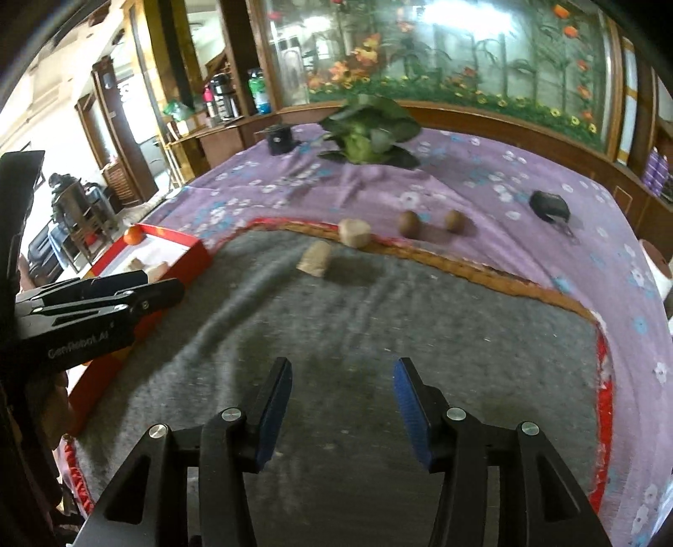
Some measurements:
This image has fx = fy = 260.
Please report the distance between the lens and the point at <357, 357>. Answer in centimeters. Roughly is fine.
The z-distance from the camera to the point at <357, 357> is 17 cm.
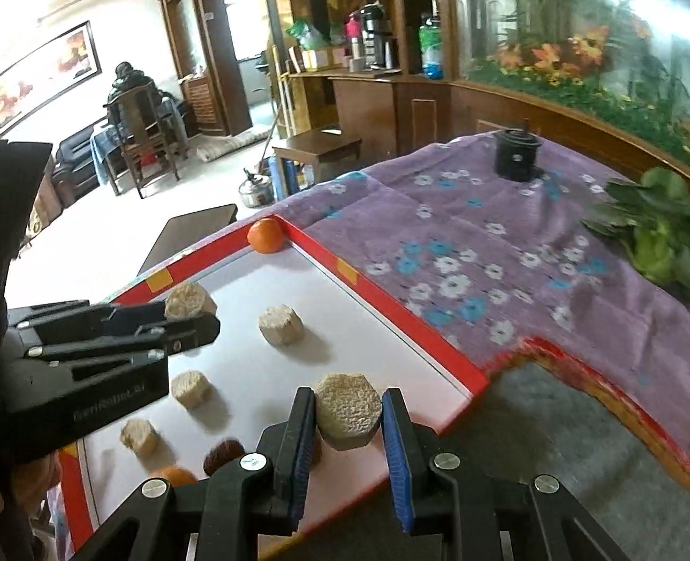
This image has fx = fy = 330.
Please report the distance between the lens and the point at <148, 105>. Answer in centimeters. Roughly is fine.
The z-distance from the camera to the point at <148, 105> is 219 cm.
